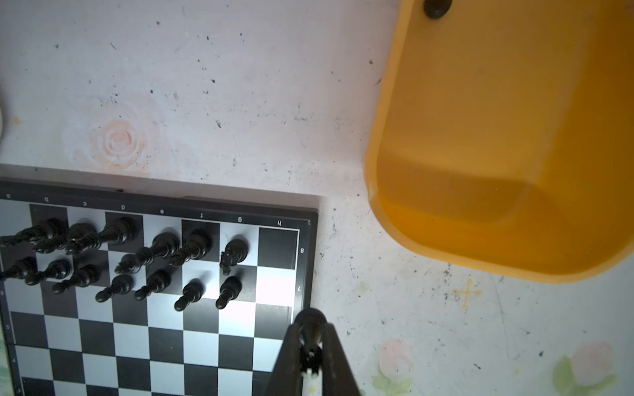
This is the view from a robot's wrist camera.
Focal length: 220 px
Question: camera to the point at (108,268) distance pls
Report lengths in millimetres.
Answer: 189 millimeters

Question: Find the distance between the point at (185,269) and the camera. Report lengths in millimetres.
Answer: 187 millimeters

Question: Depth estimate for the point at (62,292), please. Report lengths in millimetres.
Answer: 171 millimeters

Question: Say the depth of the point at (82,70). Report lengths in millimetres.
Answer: 178 millimeters

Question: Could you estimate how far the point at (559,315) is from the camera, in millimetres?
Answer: 204 millimeters

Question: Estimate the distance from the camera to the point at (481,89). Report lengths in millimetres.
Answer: 169 millimeters

